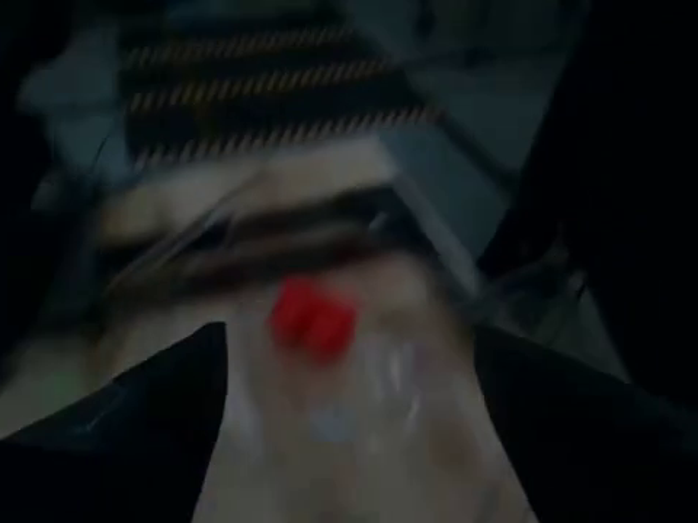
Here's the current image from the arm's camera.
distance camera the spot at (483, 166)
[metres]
Close to 1.993 meters.
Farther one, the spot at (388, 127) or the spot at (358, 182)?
The spot at (388, 127) is farther.
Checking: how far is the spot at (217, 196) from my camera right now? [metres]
About 0.489 meters from the camera.
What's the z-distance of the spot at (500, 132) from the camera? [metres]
Close to 2.169 meters.
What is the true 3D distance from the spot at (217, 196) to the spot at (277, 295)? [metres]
I'd say 0.151 meters.
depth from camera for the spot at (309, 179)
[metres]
Depth: 0.519 meters.
